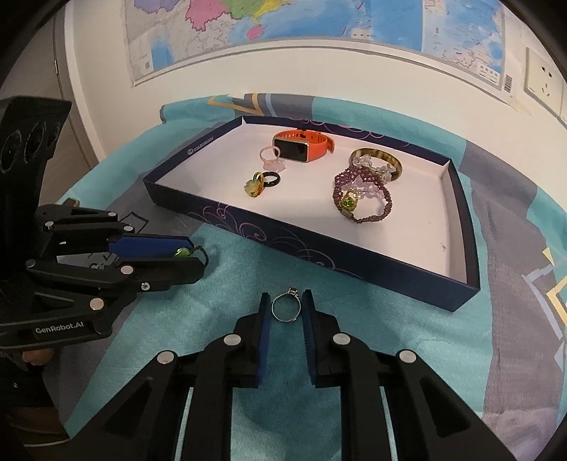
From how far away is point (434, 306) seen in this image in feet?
0.384

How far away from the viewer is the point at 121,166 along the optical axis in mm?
292

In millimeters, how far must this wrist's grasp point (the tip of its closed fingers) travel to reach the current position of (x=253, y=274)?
32

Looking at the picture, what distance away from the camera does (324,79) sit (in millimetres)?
275

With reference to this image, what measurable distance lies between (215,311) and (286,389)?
6.4 centimetres

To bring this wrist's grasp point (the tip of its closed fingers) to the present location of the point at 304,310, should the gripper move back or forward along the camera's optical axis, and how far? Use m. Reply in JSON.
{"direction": "back", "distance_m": 0.024}

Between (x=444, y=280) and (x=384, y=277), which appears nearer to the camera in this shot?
(x=444, y=280)

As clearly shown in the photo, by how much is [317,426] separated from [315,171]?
0.219 meters

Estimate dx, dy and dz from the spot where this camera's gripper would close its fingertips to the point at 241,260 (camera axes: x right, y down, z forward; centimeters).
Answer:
(-3.2, -2.6, 2.4)

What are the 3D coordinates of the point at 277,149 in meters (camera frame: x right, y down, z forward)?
(-0.008, -0.108, 0.229)

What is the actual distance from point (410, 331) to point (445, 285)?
0.115 feet

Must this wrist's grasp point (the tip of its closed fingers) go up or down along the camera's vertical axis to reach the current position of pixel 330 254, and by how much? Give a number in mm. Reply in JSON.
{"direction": "up", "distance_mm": 31}

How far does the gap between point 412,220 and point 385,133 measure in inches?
7.33

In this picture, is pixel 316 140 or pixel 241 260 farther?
pixel 316 140

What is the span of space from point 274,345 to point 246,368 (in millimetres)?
48

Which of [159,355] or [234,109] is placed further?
[234,109]

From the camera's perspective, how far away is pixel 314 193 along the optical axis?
19.5cm

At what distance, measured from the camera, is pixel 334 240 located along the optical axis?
0.120 m

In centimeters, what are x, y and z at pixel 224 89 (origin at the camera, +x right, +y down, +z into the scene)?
(-12.8, -33.0, 36.1)

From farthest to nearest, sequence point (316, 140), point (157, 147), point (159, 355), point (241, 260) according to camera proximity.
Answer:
point (157, 147) > point (316, 140) > point (241, 260) > point (159, 355)

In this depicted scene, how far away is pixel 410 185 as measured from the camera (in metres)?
0.199

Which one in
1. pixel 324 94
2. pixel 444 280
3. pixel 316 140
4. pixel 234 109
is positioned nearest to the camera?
pixel 444 280

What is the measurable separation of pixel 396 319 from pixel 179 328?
0.449 feet

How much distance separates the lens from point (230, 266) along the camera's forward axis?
0.151 meters

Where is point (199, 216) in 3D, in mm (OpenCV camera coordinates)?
(-74, -25, 176)

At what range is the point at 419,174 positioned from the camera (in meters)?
0.214

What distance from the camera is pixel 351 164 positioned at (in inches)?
8.81
